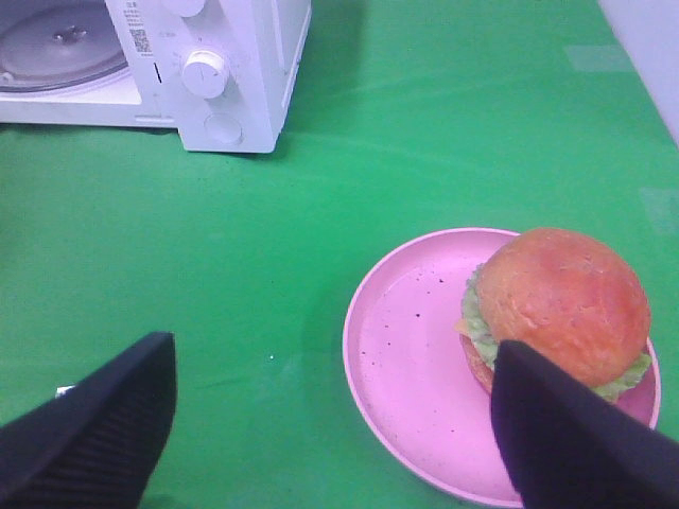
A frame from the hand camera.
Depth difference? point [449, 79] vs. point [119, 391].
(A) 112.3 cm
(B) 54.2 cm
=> B
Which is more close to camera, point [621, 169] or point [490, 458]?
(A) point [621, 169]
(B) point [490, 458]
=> B
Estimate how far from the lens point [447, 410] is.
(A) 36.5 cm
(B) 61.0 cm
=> A
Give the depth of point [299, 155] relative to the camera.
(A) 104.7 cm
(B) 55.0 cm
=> B
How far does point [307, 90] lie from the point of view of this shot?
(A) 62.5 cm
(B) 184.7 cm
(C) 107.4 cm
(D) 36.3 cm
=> A
